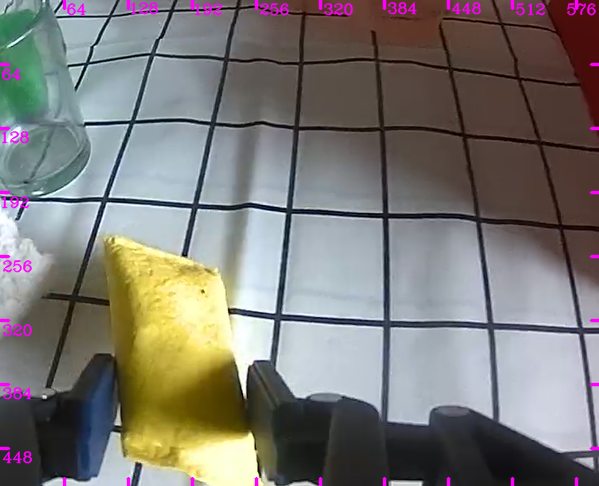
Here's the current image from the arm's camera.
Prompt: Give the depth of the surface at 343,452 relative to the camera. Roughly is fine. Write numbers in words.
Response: nine centimetres

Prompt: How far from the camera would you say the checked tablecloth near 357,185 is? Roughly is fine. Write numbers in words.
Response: twenty-three centimetres

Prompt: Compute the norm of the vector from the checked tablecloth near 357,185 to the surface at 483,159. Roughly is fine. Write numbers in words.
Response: six centimetres

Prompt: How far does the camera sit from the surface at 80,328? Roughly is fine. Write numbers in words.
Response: twenty centimetres

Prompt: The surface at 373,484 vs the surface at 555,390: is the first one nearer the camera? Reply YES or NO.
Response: YES

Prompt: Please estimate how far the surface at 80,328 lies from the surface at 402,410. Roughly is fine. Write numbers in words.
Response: eleven centimetres

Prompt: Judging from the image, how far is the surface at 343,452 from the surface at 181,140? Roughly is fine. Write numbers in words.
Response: nineteen centimetres

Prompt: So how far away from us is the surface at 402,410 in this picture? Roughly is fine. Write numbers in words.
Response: eighteen centimetres

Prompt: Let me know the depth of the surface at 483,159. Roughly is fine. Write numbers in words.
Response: twenty-four centimetres

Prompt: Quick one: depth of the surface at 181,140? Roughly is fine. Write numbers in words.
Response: twenty-five centimetres

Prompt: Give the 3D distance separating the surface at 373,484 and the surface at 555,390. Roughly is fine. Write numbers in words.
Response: thirteen centimetres

